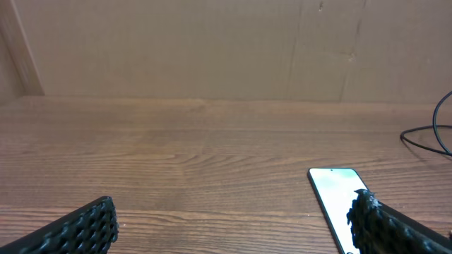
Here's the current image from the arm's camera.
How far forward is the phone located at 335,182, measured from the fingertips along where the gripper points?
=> Something like 19.7 centimetres.
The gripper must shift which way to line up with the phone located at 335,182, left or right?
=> For the phone located at 335,182, it's right.
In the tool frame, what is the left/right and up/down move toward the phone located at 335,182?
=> It's 16.0 centimetres to the right and 15.0 centimetres down.
